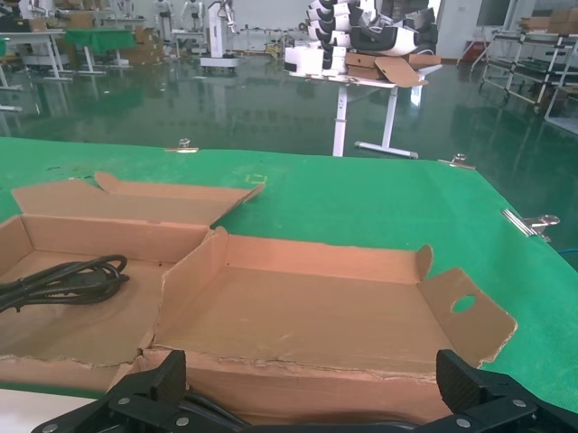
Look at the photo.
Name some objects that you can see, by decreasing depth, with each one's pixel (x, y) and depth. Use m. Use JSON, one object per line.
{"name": "white table", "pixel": [176, 33], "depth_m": 4.736}
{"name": "white robot", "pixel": [220, 13], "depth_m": 4.394}
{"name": "cardboard box", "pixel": [80, 19], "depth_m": 4.382}
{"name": "white table", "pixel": [47, 38], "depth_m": 4.100}
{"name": "metal shelf rack", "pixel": [508, 73], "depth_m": 4.097}
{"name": "cardboard box", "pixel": [37, 25], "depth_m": 4.026}
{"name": "cardboard box", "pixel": [529, 23], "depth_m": 3.670}
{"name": "white table", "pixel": [345, 81], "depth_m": 1.583}
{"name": "cardboard box", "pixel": [398, 71], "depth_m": 1.466}
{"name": "metal binder clip", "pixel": [183, 147], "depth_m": 0.773}
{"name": "metal binder clip", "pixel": [459, 160], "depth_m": 0.737}
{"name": "green table", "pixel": [349, 201], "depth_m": 0.566}
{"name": "metal binder clip", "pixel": [529, 227], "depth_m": 0.502}
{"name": "cardboard box", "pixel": [155, 226], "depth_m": 0.402}
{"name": "black power cable", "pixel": [97, 280], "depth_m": 0.353}
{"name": "cardboard box", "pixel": [289, 331], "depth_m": 0.314}
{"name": "white table", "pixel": [20, 412], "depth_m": 0.265}

